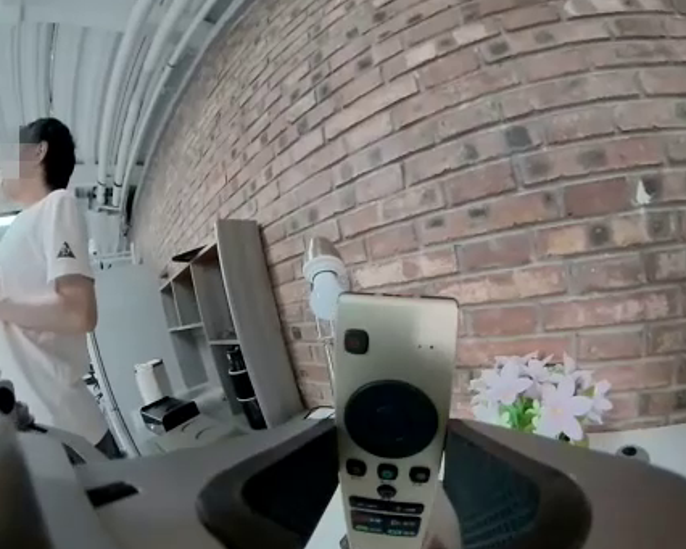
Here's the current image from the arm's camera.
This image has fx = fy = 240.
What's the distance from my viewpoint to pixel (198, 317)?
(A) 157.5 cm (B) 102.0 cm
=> (B)
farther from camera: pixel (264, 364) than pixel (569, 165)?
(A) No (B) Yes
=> (B)
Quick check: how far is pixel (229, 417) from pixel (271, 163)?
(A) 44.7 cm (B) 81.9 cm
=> (B)
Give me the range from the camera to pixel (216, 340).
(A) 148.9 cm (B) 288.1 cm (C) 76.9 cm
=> (C)
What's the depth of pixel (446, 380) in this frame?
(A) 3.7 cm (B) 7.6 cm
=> (B)
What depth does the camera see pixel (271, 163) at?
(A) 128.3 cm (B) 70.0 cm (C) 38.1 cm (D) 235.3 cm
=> (B)
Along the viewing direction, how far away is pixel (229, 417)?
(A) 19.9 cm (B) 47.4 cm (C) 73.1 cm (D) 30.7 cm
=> (C)
